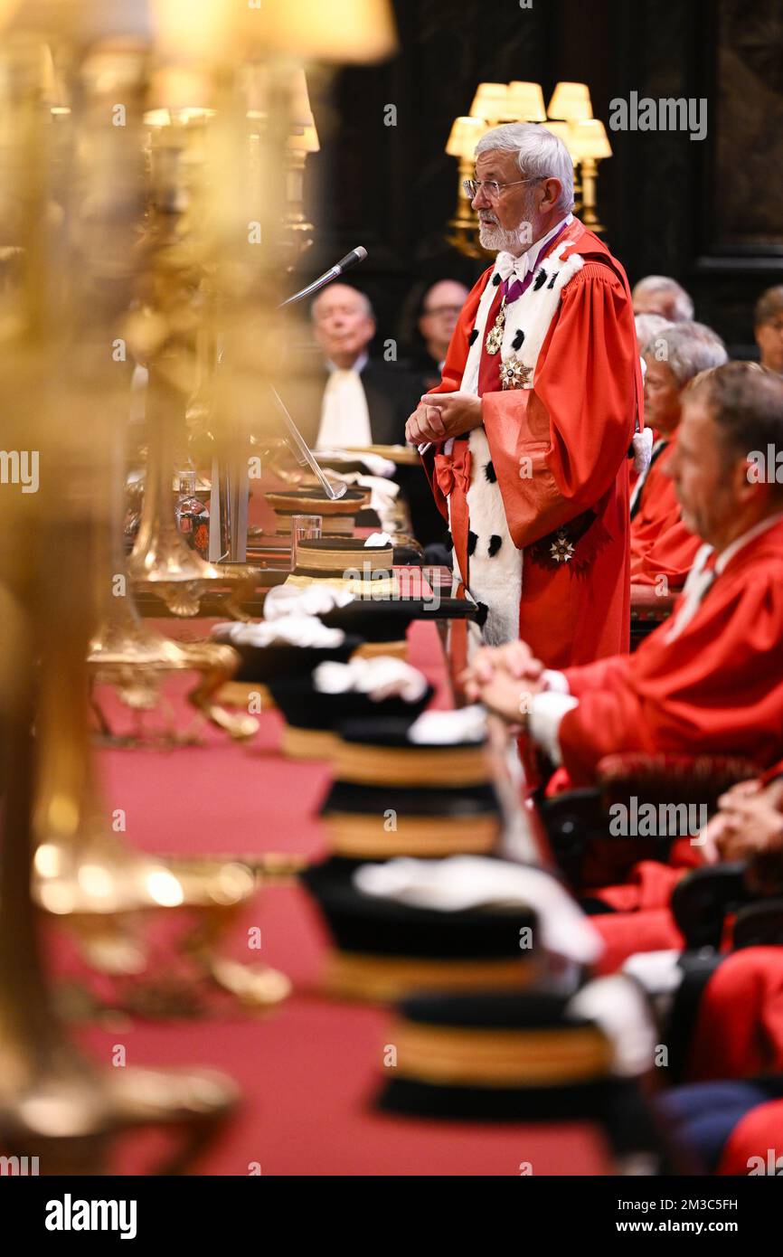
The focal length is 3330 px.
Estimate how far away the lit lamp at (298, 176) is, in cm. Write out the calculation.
Edge pixels: (304, 71), (298, 259)
Actual span across the view: about 35.1 cm
Span in the image = sqrt((304 - 298)^2 + (259 - 71)^2) = 188 px
Distance = focal length * actual span / span in the image = 3330 * 35.1 / 188 = 621.7 cm
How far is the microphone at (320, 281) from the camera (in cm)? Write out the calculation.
Edge pixels: (285, 307), (366, 249)
Actual span across the view: about 26.3 cm
Span in the image = sqrt((366 - 285)^2 + (307 - 249)^2) = 100 px
Distance = focal length * actual span / span in the image = 3330 * 26.3 / 100 = 875.8 cm
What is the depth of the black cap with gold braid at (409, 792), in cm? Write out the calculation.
Edge pixels: (316, 810), (501, 810)
Actual span across the view: about 20.4 cm
Span in the image = 501 - 316 = 185 px
Distance = focal length * actual span / span in the image = 3330 * 20.4 / 185 = 367.2 cm
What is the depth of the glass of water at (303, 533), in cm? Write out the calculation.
Edge pixels: (296, 515), (294, 570)
Actual span across the view: about 14.8 cm
Span in the image = sqrt((296 - 294)^2 + (570 - 515)^2) = 55 px
Distance = focal length * actual span / span in the image = 3330 * 14.8 / 55 = 896.1 cm
